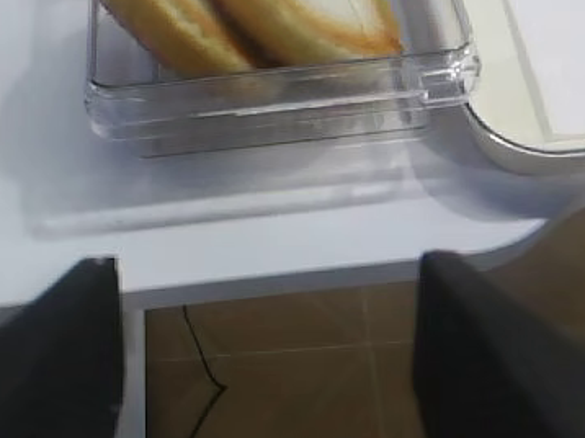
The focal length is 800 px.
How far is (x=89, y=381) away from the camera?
0.10 metres

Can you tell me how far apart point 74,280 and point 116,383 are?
0.066 ft

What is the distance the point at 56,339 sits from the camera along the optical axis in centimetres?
9.0

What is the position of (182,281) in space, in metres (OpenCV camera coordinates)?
(-0.039, 0.022, 0.286)

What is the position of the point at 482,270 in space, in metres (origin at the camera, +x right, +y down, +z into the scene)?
(0.070, 0.019, 0.300)

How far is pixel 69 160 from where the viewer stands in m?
0.31

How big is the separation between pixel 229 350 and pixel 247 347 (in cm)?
2.8

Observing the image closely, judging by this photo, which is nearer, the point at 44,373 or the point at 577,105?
the point at 44,373

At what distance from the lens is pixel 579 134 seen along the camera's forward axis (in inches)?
12.33

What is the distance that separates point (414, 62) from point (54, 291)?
0.617ft

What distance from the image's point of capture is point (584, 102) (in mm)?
320

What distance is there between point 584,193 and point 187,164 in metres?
0.15

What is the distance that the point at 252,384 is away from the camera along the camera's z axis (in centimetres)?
121.6

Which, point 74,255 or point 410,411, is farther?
point 410,411

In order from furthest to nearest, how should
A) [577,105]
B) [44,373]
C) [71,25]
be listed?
[71,25]
[577,105]
[44,373]

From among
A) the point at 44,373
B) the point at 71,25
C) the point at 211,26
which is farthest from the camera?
the point at 71,25

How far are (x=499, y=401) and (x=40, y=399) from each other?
0.05m

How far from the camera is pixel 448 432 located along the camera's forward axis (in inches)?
4.22

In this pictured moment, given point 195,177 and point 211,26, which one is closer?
point 211,26

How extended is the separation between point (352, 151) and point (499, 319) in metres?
0.22

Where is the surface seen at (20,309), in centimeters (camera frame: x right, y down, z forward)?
(-9.7, 3.2, 28.6)

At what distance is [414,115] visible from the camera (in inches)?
11.91

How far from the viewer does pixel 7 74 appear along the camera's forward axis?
33.5 centimetres
